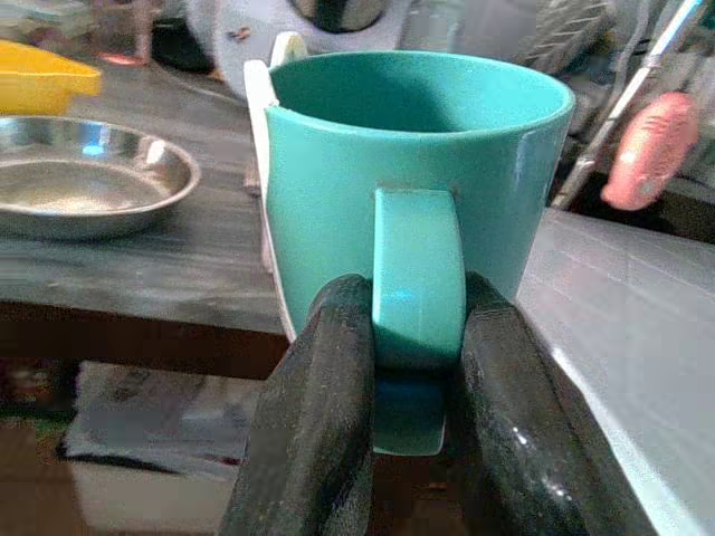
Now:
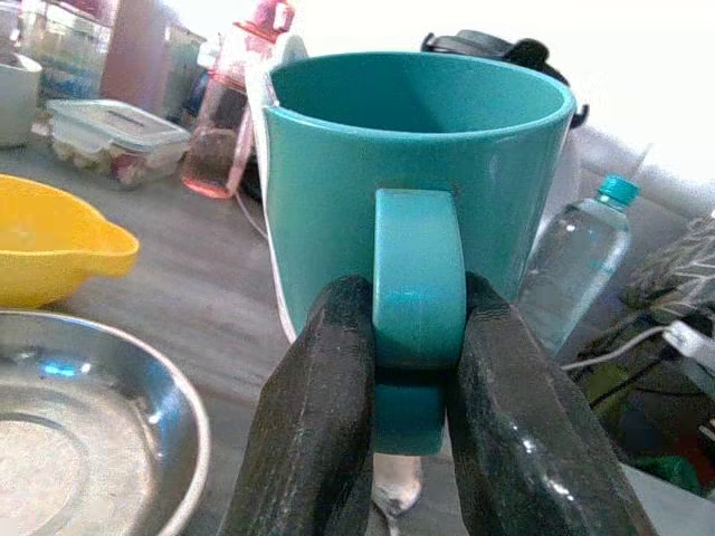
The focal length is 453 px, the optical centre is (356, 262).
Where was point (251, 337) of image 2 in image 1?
[199, 143]
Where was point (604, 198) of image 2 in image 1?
out of view
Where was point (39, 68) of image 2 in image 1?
out of view
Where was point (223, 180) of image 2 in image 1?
[135, 48]
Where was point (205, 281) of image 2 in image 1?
[150, 116]
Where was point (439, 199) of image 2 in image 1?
moved
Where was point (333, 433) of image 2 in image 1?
on the gripper
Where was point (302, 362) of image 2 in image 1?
on the gripper
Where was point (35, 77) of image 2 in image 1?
out of view
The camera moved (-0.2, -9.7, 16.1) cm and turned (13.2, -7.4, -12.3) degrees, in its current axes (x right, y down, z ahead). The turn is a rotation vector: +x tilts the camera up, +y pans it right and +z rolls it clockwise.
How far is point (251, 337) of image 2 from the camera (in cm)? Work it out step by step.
Same point in image 1: (199, 143)
Lens distortion: small
Corrected for the turn = (199, 143) rotated by (-13.2, 7.4, 12.3) degrees = (282, 229)
Disparity in y = 229 - 337 = -108 px
Pixels from centre = 229 - 262 = -33 px
Depth = (focal length × move down - pixels from centre × move ahead) / disparity = (453 × (-9.7) - (-33) × 16.1) / (-108) = (-4394.1 - (-531.3)) / (-108) = -3862.8 / (-108) = 35.8 cm
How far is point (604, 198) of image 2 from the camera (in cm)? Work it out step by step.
Same point in image 1: out of view, so can't triangulate
Depth by eye ≈ 38.9 cm
